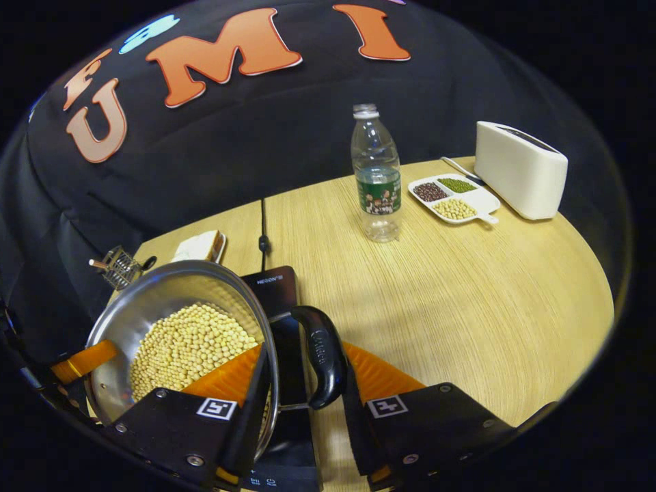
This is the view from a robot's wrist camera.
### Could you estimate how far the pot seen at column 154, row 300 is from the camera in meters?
The pot seen at column 154, row 300 is at a depth of 0.178 metres.

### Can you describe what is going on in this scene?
A gripper with orange fingers is at the black handle of a metal pan full of pale yellow beans, on a light wooden table. A clear plastic bottle, a white divided dish and a white boxy appliance stand farther back. Behind the table hangs a dark cloth with large colorful letters on it.

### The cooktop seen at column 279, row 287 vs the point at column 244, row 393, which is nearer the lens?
When the cooktop seen at column 279, row 287 and the point at column 244, row 393 are compared by distance to the camera, the closer is the point at column 244, row 393.

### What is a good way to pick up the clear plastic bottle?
Grip it gently around the body, keeping it upright.

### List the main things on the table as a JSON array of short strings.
["metal pan of beans", "black cooktop", "clear plastic bottle", "white divided dish", "white boxy appliance", "wire utensil holder"]

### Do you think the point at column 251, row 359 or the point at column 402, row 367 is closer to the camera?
Looking at the point at column 251, row 359 and the point at column 402, row 367, what sits nearer the lens is the point at column 251, row 359.

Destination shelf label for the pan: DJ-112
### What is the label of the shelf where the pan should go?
The pan should go to the shelf labeled DJ-112.

